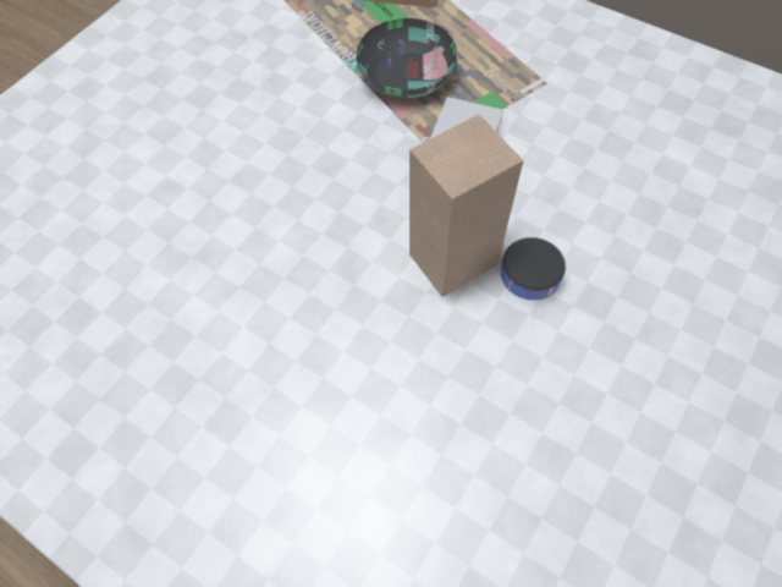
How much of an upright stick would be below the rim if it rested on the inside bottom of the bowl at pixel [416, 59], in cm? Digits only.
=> 4
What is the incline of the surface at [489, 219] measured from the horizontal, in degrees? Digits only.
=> 90
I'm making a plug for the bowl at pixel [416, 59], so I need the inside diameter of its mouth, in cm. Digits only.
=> 16
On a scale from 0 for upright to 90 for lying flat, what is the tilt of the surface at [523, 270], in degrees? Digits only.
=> 90
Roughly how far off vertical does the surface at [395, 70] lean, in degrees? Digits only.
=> 90
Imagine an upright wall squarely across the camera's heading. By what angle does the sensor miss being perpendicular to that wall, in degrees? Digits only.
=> 28
